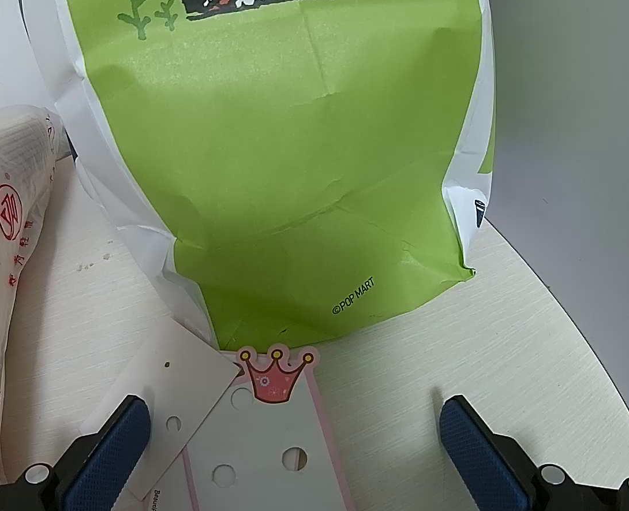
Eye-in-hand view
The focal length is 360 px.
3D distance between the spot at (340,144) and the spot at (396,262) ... 10.2 cm
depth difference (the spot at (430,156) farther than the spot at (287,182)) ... 3.7 cm
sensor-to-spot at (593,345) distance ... 25.0 cm
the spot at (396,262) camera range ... 25.2 cm
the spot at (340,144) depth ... 18.6 cm
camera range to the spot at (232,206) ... 18.3 cm
